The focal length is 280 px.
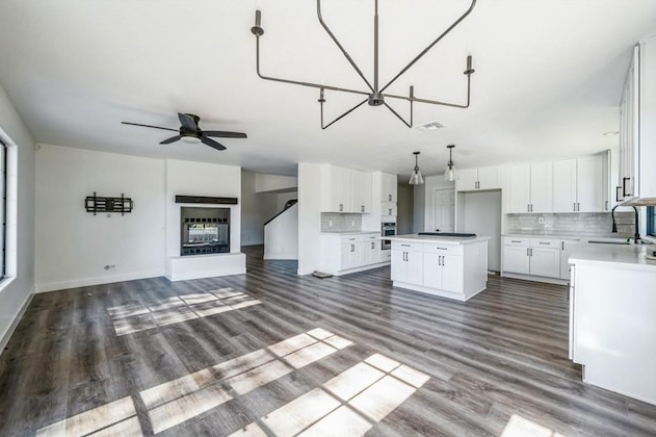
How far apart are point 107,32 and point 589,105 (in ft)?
14.2

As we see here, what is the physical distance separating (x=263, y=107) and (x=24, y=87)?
2.20 m

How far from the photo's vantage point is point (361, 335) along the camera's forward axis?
3.02 metres

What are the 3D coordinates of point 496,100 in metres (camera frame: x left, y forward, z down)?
(-1.69, 2.86, -1.19)

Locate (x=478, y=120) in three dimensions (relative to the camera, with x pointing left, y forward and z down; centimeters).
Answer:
(-183, 345, -119)

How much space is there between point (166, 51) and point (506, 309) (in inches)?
187

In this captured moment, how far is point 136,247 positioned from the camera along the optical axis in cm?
568

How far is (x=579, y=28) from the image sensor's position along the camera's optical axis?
1793 millimetres

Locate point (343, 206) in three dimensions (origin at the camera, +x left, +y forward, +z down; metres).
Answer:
(-0.37, 6.71, -0.28)

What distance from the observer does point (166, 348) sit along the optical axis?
274cm

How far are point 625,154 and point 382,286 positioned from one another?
11.8 feet

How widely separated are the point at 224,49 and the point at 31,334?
3.60m

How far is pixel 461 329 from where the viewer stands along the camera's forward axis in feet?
10.4

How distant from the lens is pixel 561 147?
4.66 m

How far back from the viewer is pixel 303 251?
6211mm

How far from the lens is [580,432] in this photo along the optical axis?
1678 mm

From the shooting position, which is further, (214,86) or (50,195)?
(50,195)

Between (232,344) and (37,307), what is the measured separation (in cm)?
327

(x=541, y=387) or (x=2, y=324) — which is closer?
(x=541, y=387)

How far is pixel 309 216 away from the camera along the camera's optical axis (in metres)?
6.31

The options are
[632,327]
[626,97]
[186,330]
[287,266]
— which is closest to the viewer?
[632,327]

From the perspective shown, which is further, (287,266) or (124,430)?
(287,266)

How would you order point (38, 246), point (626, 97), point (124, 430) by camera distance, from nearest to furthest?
point (124, 430) < point (626, 97) < point (38, 246)
